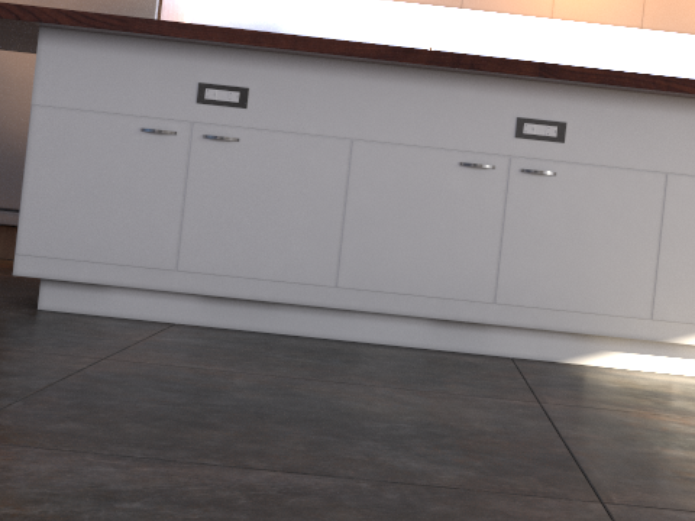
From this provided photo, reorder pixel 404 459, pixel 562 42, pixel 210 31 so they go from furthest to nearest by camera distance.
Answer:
pixel 562 42 → pixel 210 31 → pixel 404 459

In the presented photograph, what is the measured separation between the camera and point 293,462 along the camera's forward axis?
7.38 ft

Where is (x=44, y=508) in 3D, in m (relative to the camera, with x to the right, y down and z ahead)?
(-0.41, 0.34, 1.81)

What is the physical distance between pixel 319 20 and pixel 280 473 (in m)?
5.16

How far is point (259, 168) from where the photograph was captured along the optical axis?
4179 millimetres

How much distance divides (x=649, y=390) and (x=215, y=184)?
1.53 metres

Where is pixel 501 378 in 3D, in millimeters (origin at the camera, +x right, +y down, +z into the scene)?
(441, 337, 3653)

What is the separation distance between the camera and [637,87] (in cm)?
398

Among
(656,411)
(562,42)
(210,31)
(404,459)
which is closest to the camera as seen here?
(404,459)

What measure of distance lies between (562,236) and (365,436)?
1.76 m

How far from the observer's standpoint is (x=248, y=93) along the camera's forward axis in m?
4.17

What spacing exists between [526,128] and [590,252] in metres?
0.46

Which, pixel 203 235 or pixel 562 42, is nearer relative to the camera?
pixel 203 235

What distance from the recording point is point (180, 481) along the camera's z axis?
2.04 metres

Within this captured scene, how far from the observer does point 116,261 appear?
13.8 feet

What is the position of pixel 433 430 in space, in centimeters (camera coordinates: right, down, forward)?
(18, 36, 269)

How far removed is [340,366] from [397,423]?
0.84 meters

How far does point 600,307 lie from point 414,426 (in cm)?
158

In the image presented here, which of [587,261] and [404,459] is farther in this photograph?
[587,261]

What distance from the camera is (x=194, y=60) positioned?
4.18 metres

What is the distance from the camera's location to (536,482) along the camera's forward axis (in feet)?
7.41

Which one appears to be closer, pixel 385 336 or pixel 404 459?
pixel 404 459

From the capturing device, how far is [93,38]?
419cm
